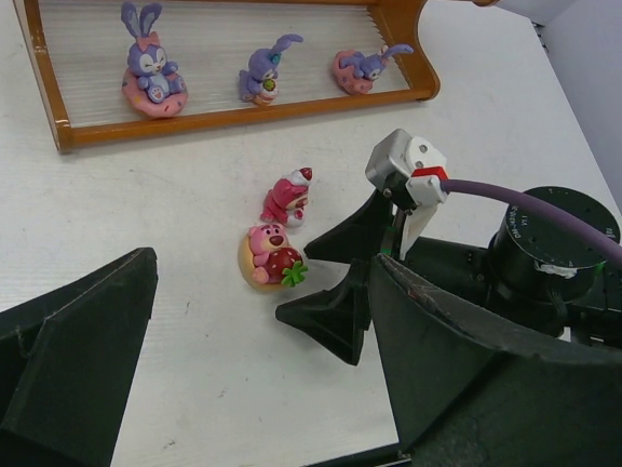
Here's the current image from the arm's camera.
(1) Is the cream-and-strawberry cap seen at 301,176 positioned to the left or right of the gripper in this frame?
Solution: right
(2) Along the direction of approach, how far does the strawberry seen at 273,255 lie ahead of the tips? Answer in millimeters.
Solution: around 124 millimeters
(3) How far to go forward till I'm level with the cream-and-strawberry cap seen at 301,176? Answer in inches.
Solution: around 7.5 inches
